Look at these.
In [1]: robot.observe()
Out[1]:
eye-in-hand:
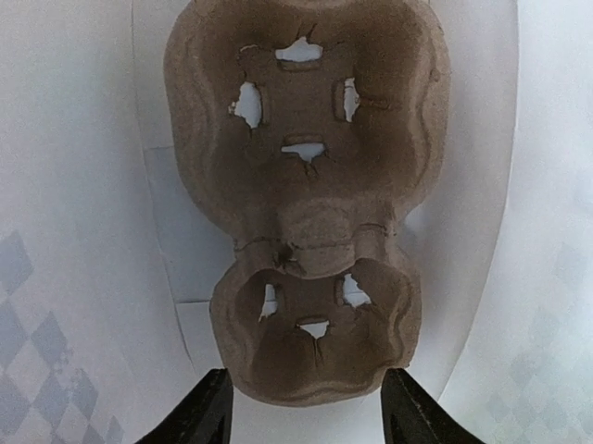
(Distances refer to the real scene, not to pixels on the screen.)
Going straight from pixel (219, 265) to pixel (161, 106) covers 97 mm.
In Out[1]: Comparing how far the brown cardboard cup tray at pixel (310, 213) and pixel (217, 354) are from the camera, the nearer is the brown cardboard cup tray at pixel (310, 213).
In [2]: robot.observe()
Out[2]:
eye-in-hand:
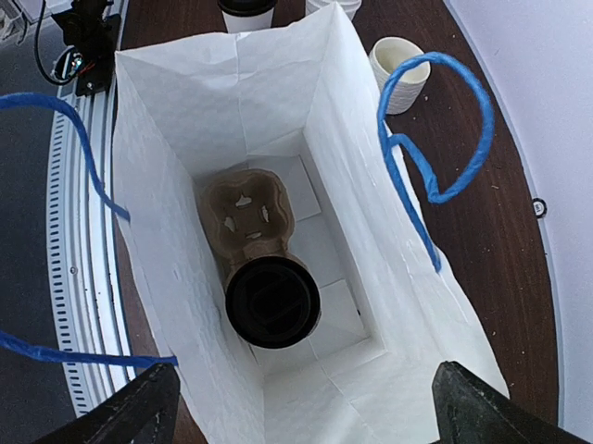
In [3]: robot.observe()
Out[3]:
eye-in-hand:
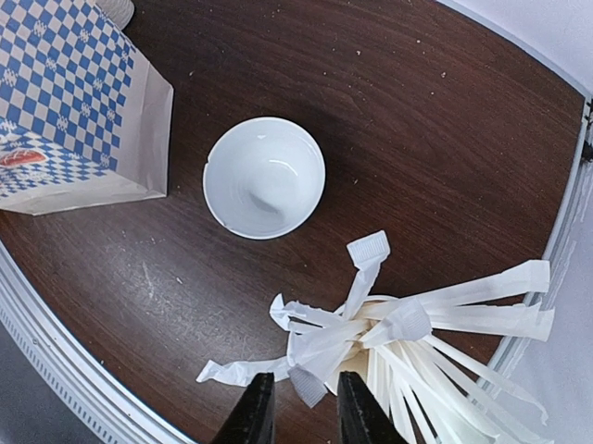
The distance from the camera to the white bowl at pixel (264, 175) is 337 mm.
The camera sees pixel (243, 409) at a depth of 70 mm.
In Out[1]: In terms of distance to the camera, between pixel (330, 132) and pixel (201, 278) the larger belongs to pixel (201, 278).
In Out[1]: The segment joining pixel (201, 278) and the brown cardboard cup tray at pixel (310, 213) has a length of 98 mm.
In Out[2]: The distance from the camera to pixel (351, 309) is 407 mm.
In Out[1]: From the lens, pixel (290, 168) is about 145 mm away.
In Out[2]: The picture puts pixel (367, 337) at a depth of 398 mm.
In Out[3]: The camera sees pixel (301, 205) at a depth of 316 mm.
